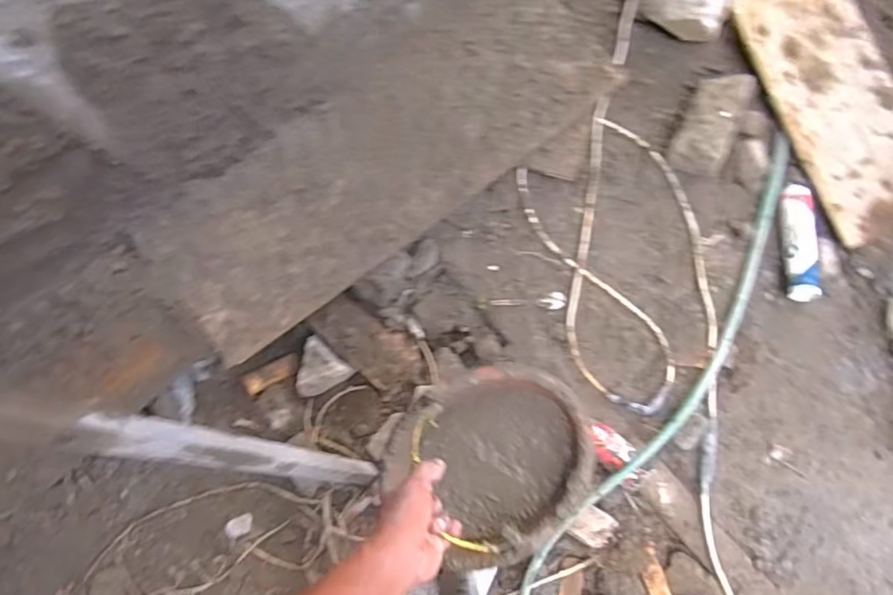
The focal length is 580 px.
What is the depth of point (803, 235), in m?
1.085
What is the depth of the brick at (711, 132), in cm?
116.6
